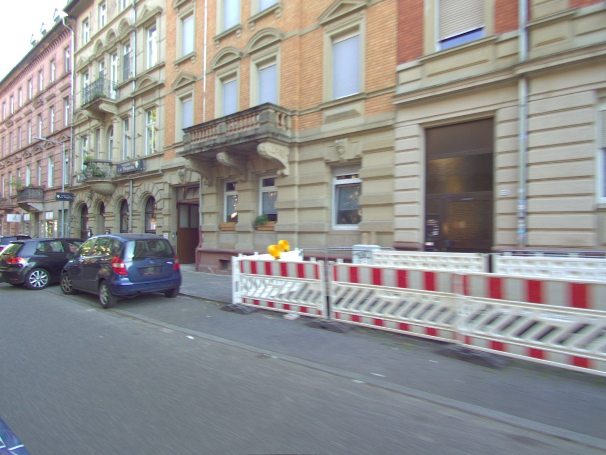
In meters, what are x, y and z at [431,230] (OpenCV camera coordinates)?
(3.09, 0.06, 9.28)

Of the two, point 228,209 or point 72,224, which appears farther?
point 72,224

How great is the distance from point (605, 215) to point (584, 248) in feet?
2.17

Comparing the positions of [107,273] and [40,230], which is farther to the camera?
[40,230]

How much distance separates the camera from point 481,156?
8756mm

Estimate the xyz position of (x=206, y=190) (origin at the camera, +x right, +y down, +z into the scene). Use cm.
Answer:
(-368, -137, 1415)

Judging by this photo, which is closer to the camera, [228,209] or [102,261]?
[102,261]

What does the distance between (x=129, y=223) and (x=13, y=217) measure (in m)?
19.0

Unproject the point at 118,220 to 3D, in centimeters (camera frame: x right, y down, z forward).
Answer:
(-988, -36, 1975)

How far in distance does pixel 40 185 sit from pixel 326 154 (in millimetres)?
26045

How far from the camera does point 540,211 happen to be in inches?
300

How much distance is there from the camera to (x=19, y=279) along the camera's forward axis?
1029 centimetres

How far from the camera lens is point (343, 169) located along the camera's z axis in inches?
432

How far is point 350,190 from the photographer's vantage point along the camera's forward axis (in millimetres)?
10954

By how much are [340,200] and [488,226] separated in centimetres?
415

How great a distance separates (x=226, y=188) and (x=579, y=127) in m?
10.6

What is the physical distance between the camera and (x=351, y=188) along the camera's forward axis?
1100cm

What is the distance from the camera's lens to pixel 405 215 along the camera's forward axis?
31.1ft

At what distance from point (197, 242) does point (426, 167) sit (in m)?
11.5

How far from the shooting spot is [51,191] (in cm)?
2565

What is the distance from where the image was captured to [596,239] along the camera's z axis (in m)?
7.08

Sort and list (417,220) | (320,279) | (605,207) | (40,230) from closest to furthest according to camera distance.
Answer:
(320,279) < (605,207) < (417,220) < (40,230)

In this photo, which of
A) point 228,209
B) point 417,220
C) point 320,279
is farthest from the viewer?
point 228,209
